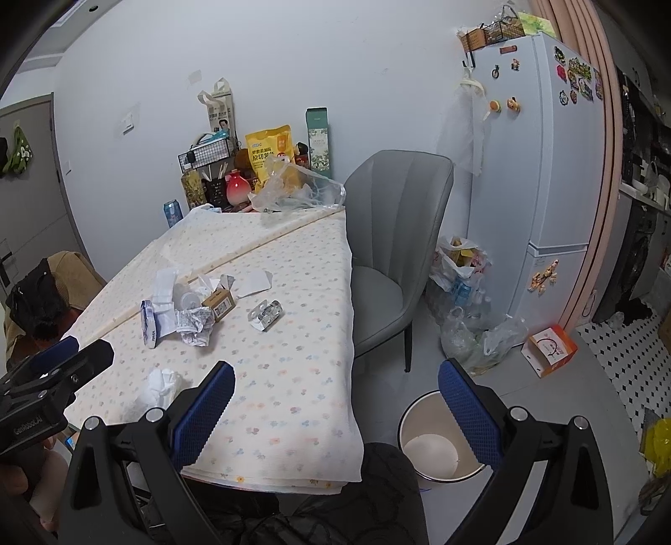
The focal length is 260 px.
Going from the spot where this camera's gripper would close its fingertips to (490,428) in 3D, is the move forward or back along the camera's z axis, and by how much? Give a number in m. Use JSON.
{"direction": "back", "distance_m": 0.068}

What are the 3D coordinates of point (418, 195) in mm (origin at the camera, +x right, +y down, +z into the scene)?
(258, -288, 744)

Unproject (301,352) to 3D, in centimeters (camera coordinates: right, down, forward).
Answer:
(-4.3, 8.1, 31.3)

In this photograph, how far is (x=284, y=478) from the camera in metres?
0.182

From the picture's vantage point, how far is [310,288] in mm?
425

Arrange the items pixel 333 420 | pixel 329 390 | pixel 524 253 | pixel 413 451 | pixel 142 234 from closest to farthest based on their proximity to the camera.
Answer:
pixel 333 420
pixel 329 390
pixel 413 451
pixel 524 253
pixel 142 234

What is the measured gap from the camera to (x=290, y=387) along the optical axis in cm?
27.1

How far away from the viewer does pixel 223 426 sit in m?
0.229

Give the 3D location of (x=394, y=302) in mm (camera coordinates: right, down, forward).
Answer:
(192, 50, 832)

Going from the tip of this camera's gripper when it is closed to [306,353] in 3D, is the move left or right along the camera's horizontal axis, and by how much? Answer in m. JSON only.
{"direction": "left", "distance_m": 0.037}

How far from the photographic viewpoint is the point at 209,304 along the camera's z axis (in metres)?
0.362

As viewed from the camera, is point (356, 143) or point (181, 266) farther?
point (356, 143)

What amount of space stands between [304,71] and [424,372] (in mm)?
1481

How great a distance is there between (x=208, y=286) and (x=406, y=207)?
66.6cm

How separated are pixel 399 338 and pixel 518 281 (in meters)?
0.655

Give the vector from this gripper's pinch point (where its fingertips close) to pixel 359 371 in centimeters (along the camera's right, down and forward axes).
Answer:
(10.7, 34.6, 100.7)

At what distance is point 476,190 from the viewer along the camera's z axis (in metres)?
1.099

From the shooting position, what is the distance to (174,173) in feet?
3.492

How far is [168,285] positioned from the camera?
321mm

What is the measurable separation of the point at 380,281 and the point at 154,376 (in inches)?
31.93

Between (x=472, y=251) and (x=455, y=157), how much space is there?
1.601 feet

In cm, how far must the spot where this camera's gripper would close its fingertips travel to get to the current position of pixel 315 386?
15.9

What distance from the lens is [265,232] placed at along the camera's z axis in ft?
1.976

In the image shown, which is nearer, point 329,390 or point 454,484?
point 329,390

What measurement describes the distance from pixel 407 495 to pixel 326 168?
1.153 m

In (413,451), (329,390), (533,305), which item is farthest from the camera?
(533,305)

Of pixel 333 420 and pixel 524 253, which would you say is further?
pixel 524 253
